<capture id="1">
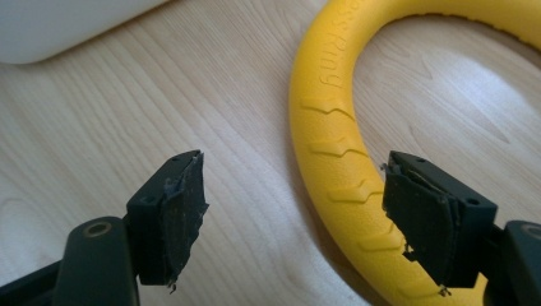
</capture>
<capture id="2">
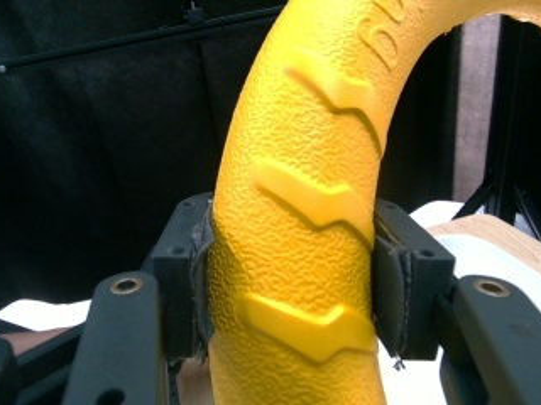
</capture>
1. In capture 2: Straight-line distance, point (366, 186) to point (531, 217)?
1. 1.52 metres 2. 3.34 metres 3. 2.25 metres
1
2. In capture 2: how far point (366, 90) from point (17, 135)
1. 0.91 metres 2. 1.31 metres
2
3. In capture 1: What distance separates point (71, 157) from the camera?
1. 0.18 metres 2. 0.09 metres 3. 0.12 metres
1
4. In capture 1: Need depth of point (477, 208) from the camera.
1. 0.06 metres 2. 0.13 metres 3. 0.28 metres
1
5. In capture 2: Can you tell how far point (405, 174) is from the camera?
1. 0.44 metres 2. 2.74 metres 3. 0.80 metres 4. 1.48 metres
4
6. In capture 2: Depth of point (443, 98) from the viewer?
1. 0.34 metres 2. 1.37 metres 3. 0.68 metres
2
